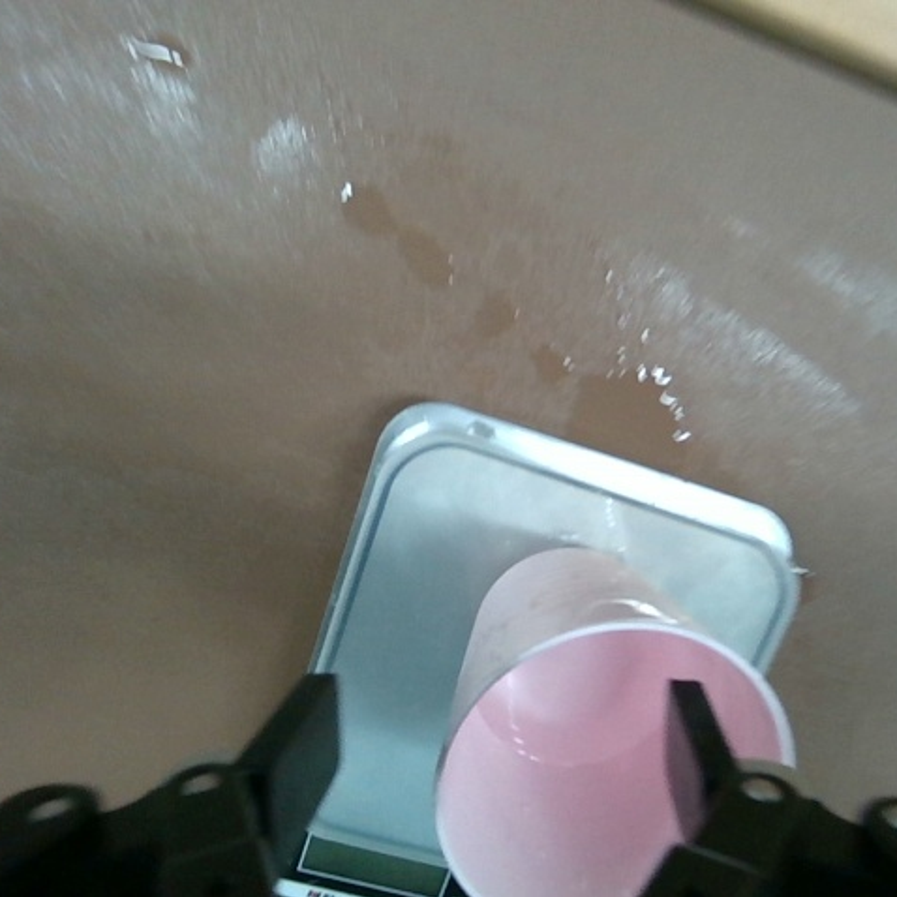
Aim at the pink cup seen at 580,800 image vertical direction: down
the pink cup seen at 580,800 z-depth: 19.7 cm
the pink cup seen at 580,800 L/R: right
